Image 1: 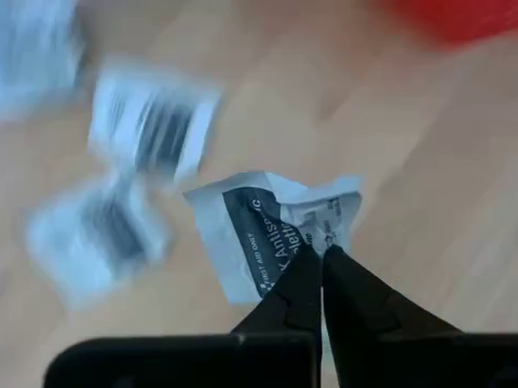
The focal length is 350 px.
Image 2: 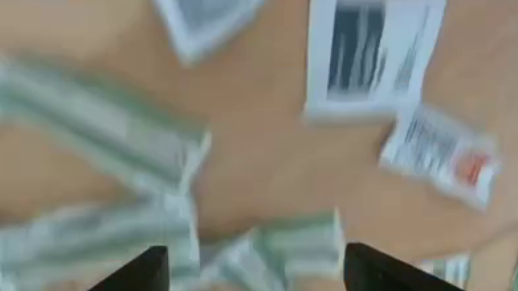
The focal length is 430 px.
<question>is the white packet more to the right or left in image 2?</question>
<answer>right</answer>
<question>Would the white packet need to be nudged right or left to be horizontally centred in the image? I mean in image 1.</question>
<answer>right</answer>
